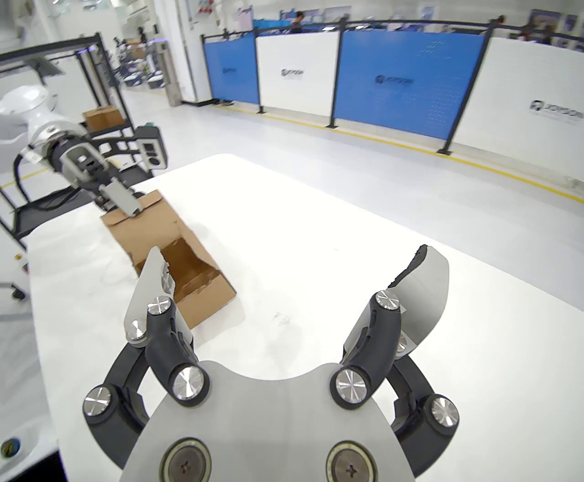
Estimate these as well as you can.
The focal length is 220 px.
nearer the camera, the spot at pixel x=417, y=273 or the spot at pixel x=378, y=164:
The spot at pixel x=417, y=273
the spot at pixel x=285, y=344 camera depth:
0.3m
proximity winner the spot at pixel x=247, y=128 vs the spot at pixel x=179, y=55:
The spot at pixel x=247, y=128
the spot at pixel x=435, y=22 camera depth:
1.6m
the spot at pixel x=275, y=79 depth value:
2.9m
